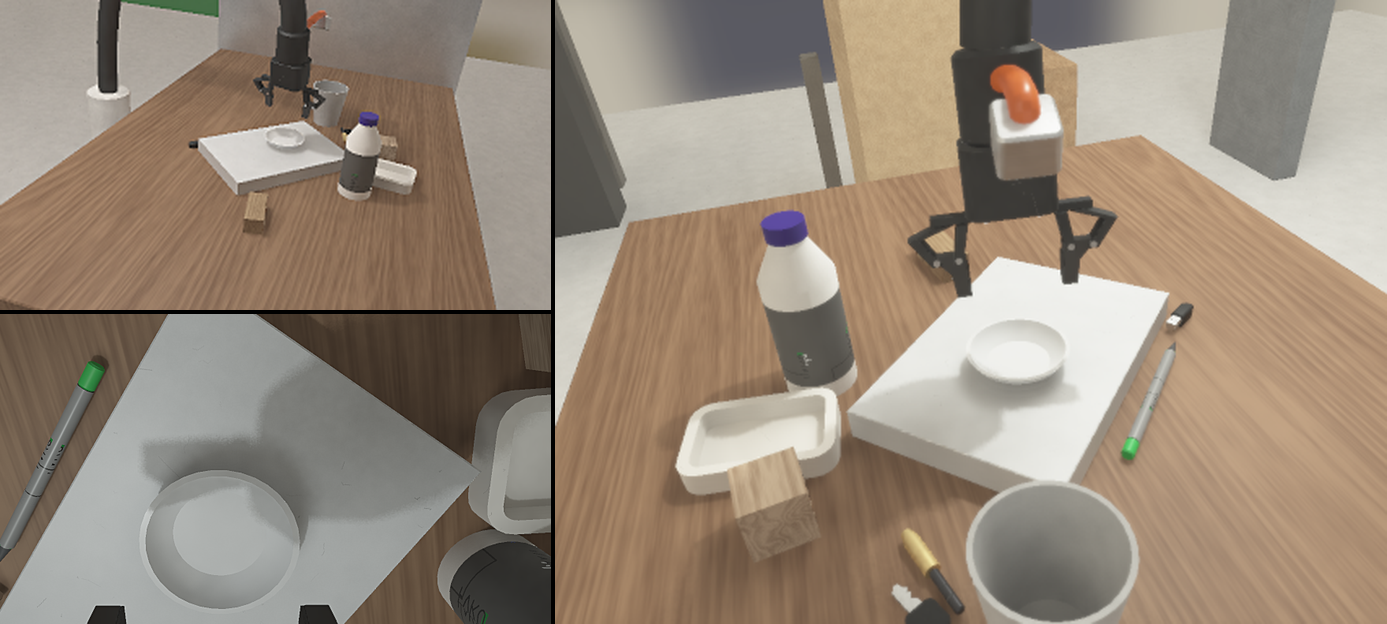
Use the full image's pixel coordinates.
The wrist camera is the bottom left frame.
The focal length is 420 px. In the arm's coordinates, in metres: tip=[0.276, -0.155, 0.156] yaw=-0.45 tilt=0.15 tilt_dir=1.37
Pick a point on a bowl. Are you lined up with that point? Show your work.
Bowl: pixel (219, 542)
Spot straight below the gripper: (217, 534)
Error right in the image ~ 0.001 m
Error up in the image ~ -0.004 m
Image right, in the arm's axes = (cos(yaw), sin(yaw)) = (cos(-0.45), sin(-0.45)) = (0.900, -0.435)
Image up, in the arm's axes = (-sin(yaw), cos(yaw)) = (0.435, 0.900)
Move = error right * image right + error up * image up = 0.001 * (0.900, -0.435) + (-0.004) * (0.435, 0.900) = (-0.001, -0.004) m
Target = tip + move = (0.276, -0.155) + (-0.001, -0.004) = (0.275, -0.159) m
Distance to move = sqrt((-0.001)**2 + (-0.004)**2) = 0.004 m
Lined up (within 0.02 m)? 0.004 < 0.02, so yes
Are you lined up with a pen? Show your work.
Pen: pixel (50, 457)
Spot straight below the gripper: (217, 534)
Error right in the image ~ -0.089 m
Error up in the image ~ 0.033 m
Image right, in the arm's axes = (cos(yaw), sin(yaw)) = (cos(-0.45), sin(-0.45)) = (0.900, -0.435)
Image up, in the arm's axes = (-sin(yaw), cos(yaw)) = (0.435, 0.900)
Move = error right * image right + error up * image up = -0.089 * (0.900, -0.435) + 0.033 * (0.435, 0.900) = (-0.066, 0.068) m
Target = tip + move = (0.276, -0.155) + (-0.066, 0.068) = (0.210, -0.087) m
Distance to move = sqrt((-0.066)**2 + 0.068**2) = 0.095 m
Lined up (within 0.02 m)? 0.095 >= 0.02, so no
